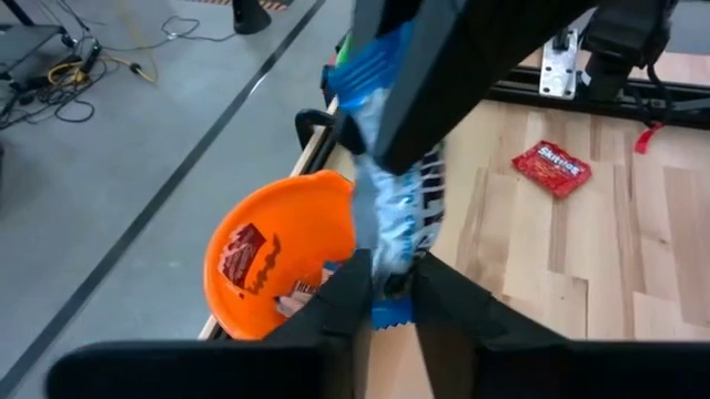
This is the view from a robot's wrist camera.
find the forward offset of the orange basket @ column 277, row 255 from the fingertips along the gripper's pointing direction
10.3 inches
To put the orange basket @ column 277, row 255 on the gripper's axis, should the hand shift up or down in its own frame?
down
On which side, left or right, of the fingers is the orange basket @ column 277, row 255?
left
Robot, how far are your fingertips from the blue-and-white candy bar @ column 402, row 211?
0.9 inches
